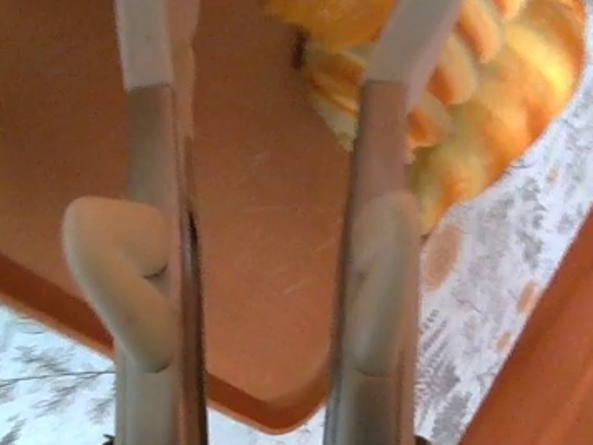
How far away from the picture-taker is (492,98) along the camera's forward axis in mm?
260

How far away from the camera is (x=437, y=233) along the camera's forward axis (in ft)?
1.168

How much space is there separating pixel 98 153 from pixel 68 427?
9.1cm

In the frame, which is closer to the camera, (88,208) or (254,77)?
(88,208)

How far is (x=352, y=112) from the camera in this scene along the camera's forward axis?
207 mm

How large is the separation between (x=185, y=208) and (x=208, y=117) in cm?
12.0

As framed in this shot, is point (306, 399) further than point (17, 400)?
Yes

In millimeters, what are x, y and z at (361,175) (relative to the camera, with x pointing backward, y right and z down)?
(-81, 8, -6)

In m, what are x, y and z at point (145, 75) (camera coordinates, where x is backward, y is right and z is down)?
(-0.086, -0.020, -0.019)

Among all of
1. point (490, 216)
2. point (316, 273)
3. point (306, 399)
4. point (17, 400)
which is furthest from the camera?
point (490, 216)

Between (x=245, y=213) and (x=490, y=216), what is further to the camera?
(x=490, y=216)

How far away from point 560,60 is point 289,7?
0.526 ft

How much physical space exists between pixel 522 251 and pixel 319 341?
0.762ft

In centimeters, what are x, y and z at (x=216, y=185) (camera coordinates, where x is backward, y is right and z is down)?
(-21.0, -2.6, -1.2)

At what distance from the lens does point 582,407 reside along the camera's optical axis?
0.536m

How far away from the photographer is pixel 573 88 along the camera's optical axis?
0.282 meters

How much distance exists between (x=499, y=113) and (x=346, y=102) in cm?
8.7

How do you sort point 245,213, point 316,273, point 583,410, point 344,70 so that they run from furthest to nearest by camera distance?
point 583,410 > point 316,273 > point 245,213 > point 344,70

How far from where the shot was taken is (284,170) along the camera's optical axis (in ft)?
0.765

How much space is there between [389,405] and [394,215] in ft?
0.071

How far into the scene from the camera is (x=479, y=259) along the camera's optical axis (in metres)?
0.416

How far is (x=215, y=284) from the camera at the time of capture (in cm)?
22.6

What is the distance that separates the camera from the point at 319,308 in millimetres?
284
